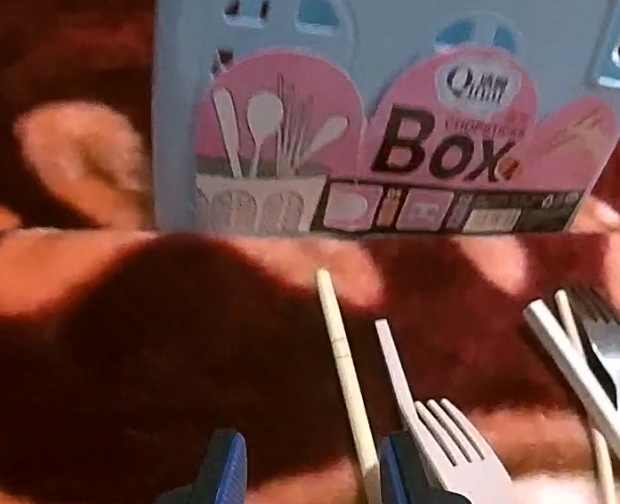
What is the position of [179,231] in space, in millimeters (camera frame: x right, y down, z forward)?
(-46, -7, 191)

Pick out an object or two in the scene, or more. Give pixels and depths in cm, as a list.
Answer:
- metal fork (610,353): 16.7 cm
- white plastic fork (463,460): 13.5 cm
- light blue utensil box (374,69): 15.5 cm

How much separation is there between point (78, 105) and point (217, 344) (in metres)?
0.142

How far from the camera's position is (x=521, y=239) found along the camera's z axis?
8.46 inches

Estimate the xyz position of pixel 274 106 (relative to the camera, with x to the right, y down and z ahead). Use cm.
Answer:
(-1.1, -4.3, 15.9)

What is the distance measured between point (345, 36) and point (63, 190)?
131 mm

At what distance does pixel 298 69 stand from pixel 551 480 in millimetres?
141

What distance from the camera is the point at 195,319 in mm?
158

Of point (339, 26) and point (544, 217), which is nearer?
point (339, 26)

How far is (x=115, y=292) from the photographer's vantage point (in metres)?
0.159

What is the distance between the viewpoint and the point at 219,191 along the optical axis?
17.8 cm

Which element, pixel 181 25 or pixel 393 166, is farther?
pixel 393 166

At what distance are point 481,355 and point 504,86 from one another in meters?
0.087

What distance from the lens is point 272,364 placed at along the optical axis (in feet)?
0.500

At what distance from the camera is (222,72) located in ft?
0.494

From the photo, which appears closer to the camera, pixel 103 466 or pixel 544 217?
pixel 103 466

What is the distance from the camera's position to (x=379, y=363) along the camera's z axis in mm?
159

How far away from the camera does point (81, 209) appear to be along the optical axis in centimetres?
20.6
